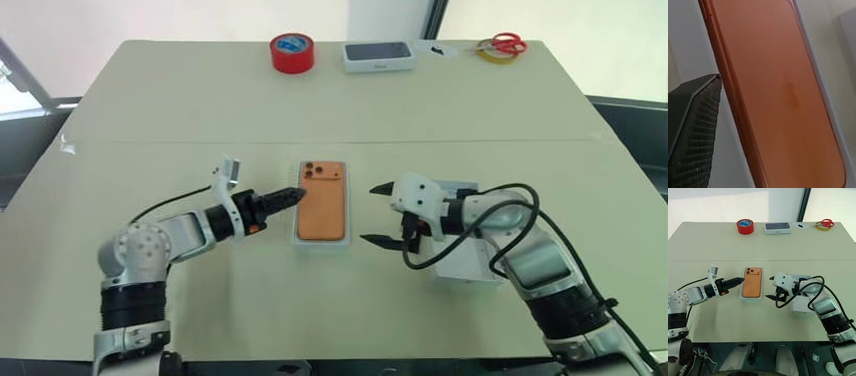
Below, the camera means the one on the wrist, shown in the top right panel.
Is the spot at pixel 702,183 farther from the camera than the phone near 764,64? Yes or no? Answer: no
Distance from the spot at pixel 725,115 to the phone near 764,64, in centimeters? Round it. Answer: 4 cm
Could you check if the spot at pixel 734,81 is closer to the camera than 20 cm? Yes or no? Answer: yes
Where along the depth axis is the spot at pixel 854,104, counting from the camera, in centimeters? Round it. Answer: 33 cm
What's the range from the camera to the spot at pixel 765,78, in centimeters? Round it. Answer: 16 cm
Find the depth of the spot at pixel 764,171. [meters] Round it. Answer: 0.14 m
